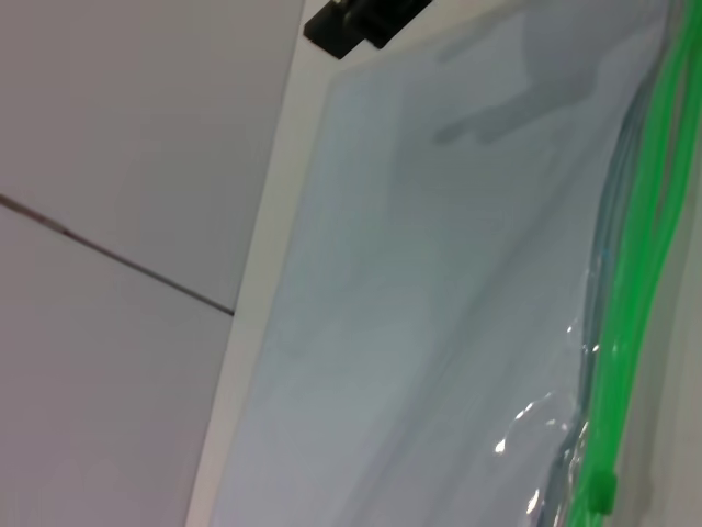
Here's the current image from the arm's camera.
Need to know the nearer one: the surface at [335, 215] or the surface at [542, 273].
surface at [542, 273]
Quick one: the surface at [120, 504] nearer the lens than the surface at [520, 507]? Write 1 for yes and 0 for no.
0
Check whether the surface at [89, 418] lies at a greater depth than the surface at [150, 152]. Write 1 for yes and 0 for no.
0
